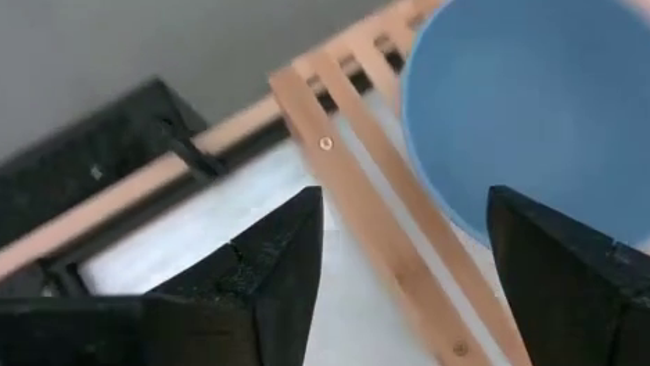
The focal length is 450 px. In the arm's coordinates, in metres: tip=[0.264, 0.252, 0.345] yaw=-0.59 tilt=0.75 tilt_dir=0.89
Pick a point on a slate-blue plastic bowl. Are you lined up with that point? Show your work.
Slate-blue plastic bowl: at (550, 106)
Where the gripper would land, going straight down: (346, 290)
Gap right in the picture ≈ 0.107 m
Gap up in the picture ≈ 0.088 m
Picture right, in the arm's axes = (cos(yaw), sin(yaw)) = (cos(-0.59), sin(-0.59)) = (0.831, -0.556)
Picture up, in the arm's axes = (-sin(yaw), cos(yaw)) = (0.556, 0.831)
Move = gap right × picture right + gap up × picture up = 0.107 × (0.831, -0.556) + 0.088 × (0.556, 0.831) = (0.138, 0.014) m
New position = tip + move = (0.264, 0.252) + (0.138, 0.014) = (0.402, 0.266) m
Distance to move = √(0.138² + 0.014²) = 0.139 m
Lined up (within 0.02 m)? 0.139 ≥ 0.02, so no
